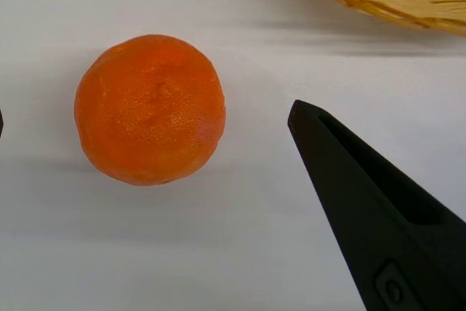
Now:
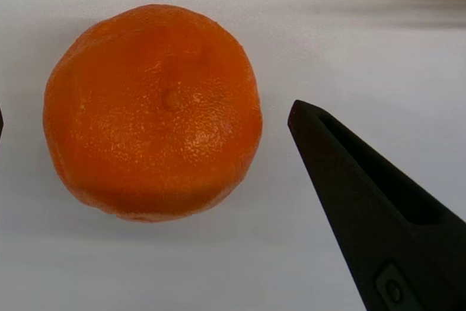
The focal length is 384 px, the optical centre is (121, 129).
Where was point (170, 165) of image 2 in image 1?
[162, 133]
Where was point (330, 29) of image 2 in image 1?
[280, 56]
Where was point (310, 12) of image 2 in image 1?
[265, 44]
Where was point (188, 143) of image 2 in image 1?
[174, 119]
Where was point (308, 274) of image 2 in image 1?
[276, 251]
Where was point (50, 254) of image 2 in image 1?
[67, 235]
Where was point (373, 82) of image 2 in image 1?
[315, 95]
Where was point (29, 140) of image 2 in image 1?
[54, 140]
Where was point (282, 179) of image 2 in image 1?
[251, 171]
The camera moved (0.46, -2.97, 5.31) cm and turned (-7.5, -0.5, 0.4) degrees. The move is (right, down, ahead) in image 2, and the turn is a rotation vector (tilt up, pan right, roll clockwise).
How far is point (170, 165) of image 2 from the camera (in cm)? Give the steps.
Same point in image 1: (162, 133)
Lens distortion: small
Corrected for the turn = (162, 133) rotated by (7.5, 0.5, -0.4) degrees = (166, 82)
Disparity in y = 82 - 165 = -83 px
Pixels from centre = 82 - 129 = -47 px
Depth = (focal length * move down - pixels from centre * move ahead) / disparity = (384 * (-2.97) - (-47) * 5.31) / (-83) = (-1140.48 - (-249.57)) / (-83) = -890.91 / (-83) = 10.7 cm
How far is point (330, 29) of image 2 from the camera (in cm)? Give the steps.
Same point in image 1: (280, 56)
Lens distortion: small
Corrected for the turn = (280, 56) rotated by (7.5, 0.5, -0.4) degrees = (289, 1)
Disparity in x = 289 - 330 = -41 px
Pixels from centre = 289 - 121 = 168 px
Depth = (focal length * move right - pixels from centre * move ahead) / disparity = (384 * 0.46 - 168 * 5.31) / (-41) = (176.64 - 892.08) / (-41) = -715.44 / (-41) = 17.4 cm
